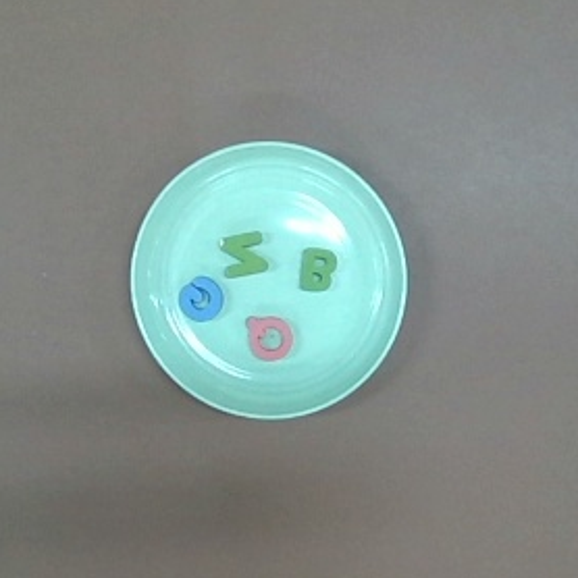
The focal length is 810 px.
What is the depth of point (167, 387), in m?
0.612
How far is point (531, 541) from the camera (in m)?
0.621
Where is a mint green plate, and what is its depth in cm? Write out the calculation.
Position in the image: (163, 213)
Endpoints: (129, 280), (408, 280)
Span in pixels = 408 - 129 = 279 px
Actual span ≈ 20.0 cm
Depth = focal length * actual span / span in pixels = 810 * 20.0 / 279 = 58.1 cm
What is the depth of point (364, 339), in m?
0.594
